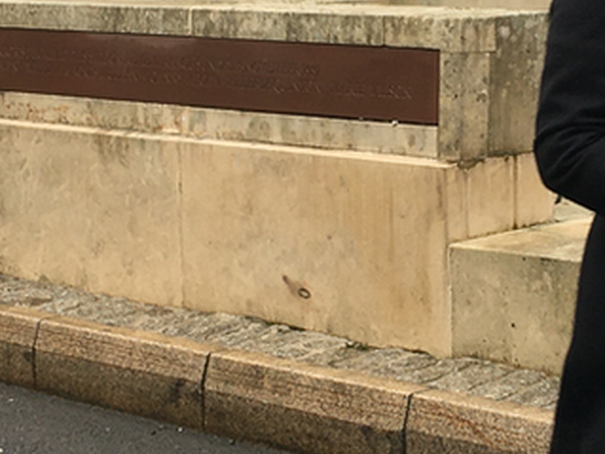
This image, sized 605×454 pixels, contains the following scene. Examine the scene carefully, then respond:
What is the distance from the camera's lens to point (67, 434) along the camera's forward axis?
261 inches

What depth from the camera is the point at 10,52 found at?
809cm

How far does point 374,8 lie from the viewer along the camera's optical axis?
701 centimetres

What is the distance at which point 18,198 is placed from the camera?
807cm

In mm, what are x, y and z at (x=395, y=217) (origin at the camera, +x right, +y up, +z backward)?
(310, 32, -6606)

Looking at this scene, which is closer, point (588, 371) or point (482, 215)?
point (588, 371)

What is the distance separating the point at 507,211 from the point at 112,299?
5.76ft

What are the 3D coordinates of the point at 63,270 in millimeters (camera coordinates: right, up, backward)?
(-941, -170, -7917)

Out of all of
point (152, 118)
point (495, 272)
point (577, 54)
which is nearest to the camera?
point (577, 54)

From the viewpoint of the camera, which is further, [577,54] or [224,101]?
[224,101]

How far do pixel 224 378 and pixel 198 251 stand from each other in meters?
0.86

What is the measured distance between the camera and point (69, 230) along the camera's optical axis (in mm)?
7849

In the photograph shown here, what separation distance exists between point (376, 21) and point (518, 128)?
0.60 meters

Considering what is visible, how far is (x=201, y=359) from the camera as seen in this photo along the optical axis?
666cm

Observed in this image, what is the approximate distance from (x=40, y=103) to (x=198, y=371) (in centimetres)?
179

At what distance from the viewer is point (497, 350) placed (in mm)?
6359

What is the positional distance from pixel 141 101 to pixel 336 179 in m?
1.12

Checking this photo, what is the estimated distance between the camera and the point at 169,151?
738cm

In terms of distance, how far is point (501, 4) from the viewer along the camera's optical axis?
29.1 ft

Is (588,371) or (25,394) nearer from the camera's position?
(588,371)

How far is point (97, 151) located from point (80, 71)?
0.34m

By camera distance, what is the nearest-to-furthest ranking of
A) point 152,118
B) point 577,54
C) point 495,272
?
point 577,54
point 495,272
point 152,118

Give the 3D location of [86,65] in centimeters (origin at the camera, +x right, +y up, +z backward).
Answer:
(-84, 63, -777)
